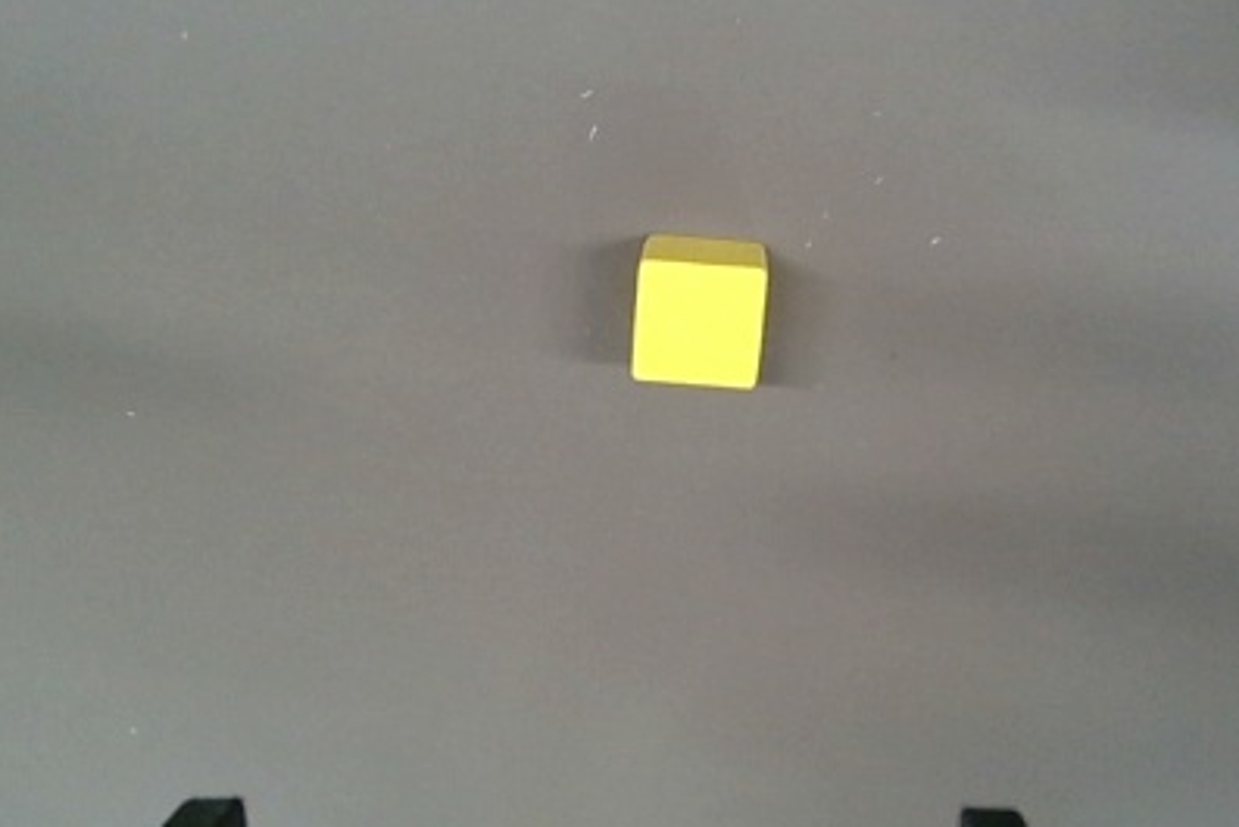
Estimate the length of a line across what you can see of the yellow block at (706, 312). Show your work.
True size ≈ 4.8 cm
Endpoints: (638, 306), (762, 317)
Apparent size = √((762 − 638)² + (317 − 306)²) = 124 px
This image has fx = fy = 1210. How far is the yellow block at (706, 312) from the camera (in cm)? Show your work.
Depth = focal length × true size / apparent size = 1210 × 4.8 / 124 = 46.8 cm
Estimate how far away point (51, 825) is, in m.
0.62
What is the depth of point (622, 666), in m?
0.58
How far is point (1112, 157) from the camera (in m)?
0.49
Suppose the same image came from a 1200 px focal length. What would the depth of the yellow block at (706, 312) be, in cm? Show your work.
Depth = focal length × true size / apparent size = 1200 × 4.8 / 124 = 46.5 cm
